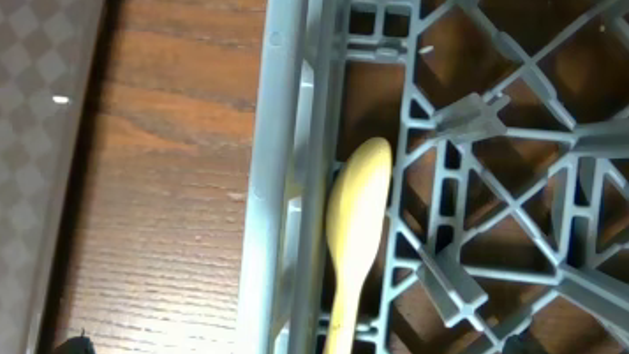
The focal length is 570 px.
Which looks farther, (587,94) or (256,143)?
(587,94)

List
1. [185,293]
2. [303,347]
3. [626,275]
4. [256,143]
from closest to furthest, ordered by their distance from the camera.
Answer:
[256,143] → [303,347] → [626,275] → [185,293]

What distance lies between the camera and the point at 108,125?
25.4 centimetres

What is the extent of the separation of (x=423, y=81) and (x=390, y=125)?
0.023 metres

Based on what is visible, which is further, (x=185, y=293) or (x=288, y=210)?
(x=185, y=293)

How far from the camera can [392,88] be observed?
237 millimetres

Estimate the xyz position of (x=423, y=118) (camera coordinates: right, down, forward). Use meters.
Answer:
(0.042, -0.023, 0.226)

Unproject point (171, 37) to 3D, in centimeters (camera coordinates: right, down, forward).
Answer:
(-6.3, -6.2, 25.0)

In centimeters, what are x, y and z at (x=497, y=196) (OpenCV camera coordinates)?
(6.9, 0.7, 21.8)

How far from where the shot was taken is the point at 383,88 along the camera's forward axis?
23.7 cm

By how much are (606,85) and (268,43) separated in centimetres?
15.3

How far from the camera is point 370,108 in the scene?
23.8 cm

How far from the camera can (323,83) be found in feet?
0.630

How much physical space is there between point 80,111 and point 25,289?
0.086m

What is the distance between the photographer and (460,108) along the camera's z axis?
7.03 inches

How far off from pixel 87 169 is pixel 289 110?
145mm

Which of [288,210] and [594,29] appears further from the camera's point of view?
[594,29]

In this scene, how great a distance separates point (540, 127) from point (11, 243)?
0.770 feet

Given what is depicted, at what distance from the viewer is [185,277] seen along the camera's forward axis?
25.3 cm

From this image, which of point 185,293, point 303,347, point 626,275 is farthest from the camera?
point 185,293

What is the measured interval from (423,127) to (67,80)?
157 millimetres

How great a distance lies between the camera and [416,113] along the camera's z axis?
0.228 metres

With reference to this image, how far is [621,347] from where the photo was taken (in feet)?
0.766
